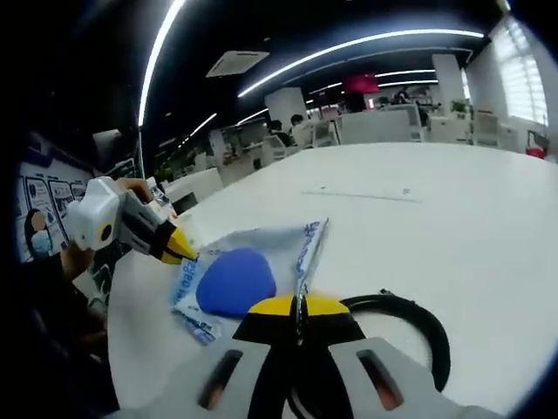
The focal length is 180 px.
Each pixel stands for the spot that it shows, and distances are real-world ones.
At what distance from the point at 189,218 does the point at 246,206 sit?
21.6 cm

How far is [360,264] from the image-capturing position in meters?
0.212

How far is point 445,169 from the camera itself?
37.0 centimetres

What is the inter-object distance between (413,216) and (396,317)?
0.178 meters

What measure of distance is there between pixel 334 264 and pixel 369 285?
5.8 centimetres

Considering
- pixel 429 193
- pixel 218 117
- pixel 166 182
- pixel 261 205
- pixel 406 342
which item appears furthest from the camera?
pixel 218 117

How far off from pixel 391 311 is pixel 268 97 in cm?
569.7

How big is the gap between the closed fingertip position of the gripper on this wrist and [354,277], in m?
0.090

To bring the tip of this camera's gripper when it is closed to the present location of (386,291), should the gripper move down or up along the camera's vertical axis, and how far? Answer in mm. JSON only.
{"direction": "down", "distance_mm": 26}

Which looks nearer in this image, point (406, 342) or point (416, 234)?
point (406, 342)

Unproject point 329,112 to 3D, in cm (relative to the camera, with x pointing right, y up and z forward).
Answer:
(63.5, 200.7, 329.5)

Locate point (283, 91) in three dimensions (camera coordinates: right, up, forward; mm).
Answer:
(-393, 3516, 4547)

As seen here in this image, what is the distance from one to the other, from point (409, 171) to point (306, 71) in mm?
5073

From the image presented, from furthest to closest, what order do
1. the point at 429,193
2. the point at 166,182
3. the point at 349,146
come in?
the point at 166,182
the point at 349,146
the point at 429,193

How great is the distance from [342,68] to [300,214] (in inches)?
209.80

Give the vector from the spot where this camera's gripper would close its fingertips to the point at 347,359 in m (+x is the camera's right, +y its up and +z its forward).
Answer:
(0.006, 0.004, -0.079)

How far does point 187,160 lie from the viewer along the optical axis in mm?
4755

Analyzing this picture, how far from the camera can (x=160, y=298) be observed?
231mm

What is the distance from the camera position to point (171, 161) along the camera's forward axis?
4.465 meters

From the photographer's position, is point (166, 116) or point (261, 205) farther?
point (166, 116)

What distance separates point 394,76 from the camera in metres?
3.510

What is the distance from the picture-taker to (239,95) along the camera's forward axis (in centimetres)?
426.3

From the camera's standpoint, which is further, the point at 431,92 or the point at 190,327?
the point at 431,92

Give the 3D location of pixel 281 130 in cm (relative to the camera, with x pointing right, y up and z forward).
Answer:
(-32.4, 164.5, 346.5)

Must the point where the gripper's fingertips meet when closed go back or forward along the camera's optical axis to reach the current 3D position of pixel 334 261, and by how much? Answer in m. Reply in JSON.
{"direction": "forward", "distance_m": 0.102}

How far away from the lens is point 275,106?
4690 mm

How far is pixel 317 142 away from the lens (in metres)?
2.829
